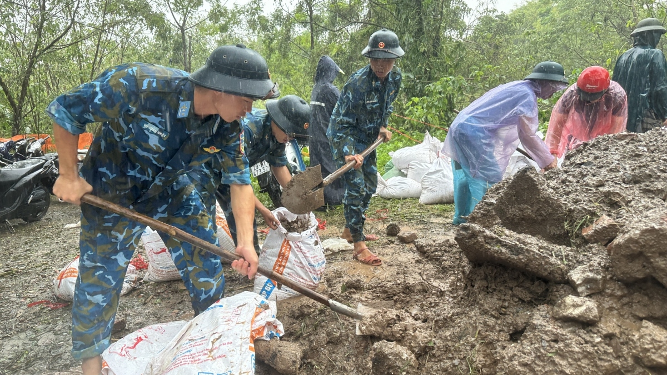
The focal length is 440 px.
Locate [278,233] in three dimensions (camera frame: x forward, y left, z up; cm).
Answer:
(287, 36, -30)

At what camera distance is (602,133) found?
415 centimetres

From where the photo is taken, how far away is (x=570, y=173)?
264 cm

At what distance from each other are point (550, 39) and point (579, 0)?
113 inches

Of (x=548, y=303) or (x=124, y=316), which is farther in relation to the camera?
(x=124, y=316)

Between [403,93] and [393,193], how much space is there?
16.5ft

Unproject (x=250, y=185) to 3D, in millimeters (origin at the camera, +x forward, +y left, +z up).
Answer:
(2240, 420, 8)

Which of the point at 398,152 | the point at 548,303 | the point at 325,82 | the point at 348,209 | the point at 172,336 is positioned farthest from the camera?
the point at 398,152

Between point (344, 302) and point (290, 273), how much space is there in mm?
396

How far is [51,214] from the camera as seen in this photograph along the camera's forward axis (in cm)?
612

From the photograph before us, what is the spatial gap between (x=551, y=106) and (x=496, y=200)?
5.58m

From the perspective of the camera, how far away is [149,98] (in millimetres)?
1831

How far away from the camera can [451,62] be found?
9664 millimetres

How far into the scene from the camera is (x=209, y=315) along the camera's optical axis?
6.59ft

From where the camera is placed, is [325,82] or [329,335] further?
[325,82]

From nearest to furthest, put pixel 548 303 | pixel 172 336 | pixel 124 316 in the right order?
pixel 548 303 → pixel 172 336 → pixel 124 316

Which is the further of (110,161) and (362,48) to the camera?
(362,48)

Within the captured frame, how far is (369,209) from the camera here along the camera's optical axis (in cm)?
552

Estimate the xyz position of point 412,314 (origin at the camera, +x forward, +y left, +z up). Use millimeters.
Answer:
(2268, -405, -655)

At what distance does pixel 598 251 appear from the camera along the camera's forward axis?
1.92 meters

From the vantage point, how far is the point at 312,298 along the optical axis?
241cm

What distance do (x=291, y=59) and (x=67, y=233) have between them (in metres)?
12.4

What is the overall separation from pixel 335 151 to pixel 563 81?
1.91 metres
